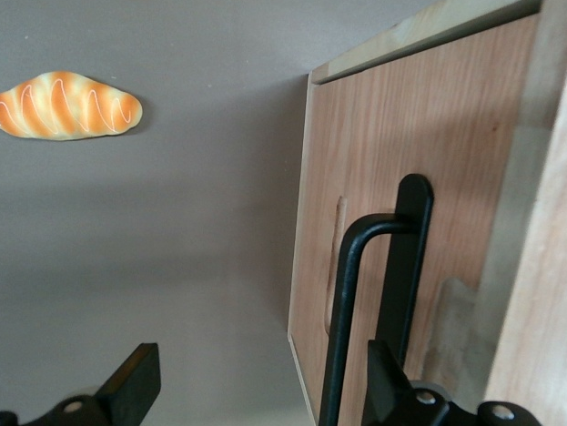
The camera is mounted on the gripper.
est. distance the roll at x=64, y=105 to the spot at pixel x=247, y=221 (metres) = 0.22
nearer to lens (the roll at x=64, y=105 / the spot at pixel x=470, y=205) = spot at pixel x=470, y=205
the spot at pixel x=318, y=144 or the spot at pixel x=551, y=39 farther away = spot at pixel x=318, y=144
farthest of the spot at pixel x=247, y=221 and the spot at pixel x=515, y=341 = spot at pixel x=247, y=221
lens-to-spot at pixel x=15, y=234 distance (metres) = 0.39
